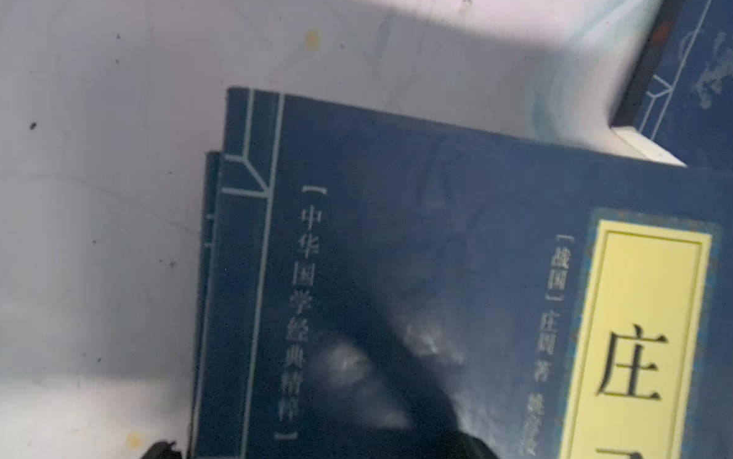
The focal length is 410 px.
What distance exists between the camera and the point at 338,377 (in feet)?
0.29

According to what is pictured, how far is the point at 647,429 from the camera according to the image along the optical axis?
0.381 ft

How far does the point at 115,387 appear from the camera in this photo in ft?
0.35

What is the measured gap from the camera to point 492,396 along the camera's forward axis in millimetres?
102

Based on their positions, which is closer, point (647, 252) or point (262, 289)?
point (262, 289)

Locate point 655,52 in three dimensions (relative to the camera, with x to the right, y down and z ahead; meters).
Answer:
(0.097, -0.057, 0.153)

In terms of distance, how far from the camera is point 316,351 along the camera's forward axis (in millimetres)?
88

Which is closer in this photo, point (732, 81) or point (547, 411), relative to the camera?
point (547, 411)

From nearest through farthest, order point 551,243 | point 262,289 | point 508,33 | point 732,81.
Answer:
point 262,289
point 551,243
point 508,33
point 732,81

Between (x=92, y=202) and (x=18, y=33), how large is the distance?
0.131ft

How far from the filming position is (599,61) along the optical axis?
15.0 centimetres

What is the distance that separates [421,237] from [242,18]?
70 millimetres

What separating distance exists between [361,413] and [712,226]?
9.9 cm

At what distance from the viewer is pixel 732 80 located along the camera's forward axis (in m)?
0.16

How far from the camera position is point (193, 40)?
100 millimetres

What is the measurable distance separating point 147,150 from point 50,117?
0.02 metres

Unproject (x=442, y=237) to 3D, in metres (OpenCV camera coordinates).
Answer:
(0.016, 0.002, 0.094)

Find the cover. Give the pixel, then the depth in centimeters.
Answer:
[408, 231], 9.1 centimeters
